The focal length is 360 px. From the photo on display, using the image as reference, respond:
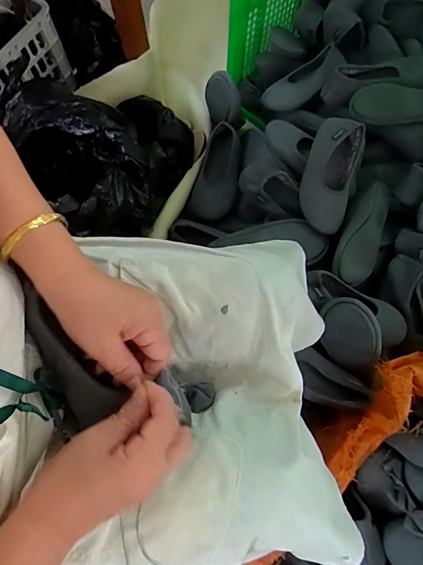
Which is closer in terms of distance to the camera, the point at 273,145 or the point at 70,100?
the point at 70,100

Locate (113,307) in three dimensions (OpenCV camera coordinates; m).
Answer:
(-0.079, 0.020, 0.291)

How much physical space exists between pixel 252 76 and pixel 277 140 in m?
0.278

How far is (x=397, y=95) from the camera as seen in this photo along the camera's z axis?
800mm

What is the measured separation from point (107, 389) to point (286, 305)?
19.7 cm

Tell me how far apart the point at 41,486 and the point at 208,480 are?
141 mm

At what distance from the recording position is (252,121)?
3.306 ft

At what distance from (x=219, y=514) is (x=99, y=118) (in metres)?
0.617

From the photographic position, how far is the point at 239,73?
0.969m

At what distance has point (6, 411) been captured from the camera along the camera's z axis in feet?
0.811

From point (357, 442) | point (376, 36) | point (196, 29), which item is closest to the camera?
point (357, 442)

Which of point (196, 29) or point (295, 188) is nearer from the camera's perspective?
point (295, 188)

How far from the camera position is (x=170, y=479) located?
32.2cm

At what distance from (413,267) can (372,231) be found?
0.106 metres

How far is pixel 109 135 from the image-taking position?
63.3 cm

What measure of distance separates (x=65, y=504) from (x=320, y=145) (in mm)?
702

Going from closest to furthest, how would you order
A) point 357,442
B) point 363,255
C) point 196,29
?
point 357,442 < point 363,255 < point 196,29

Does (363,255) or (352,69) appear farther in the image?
(352,69)

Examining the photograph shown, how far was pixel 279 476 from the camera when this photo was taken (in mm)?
330

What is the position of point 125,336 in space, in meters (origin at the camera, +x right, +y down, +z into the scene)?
(-0.072, 0.045, 0.302)

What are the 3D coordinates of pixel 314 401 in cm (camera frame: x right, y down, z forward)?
(17.5, 20.2, 61.6)

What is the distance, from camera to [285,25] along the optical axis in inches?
36.39

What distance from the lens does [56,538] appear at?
0.819ft
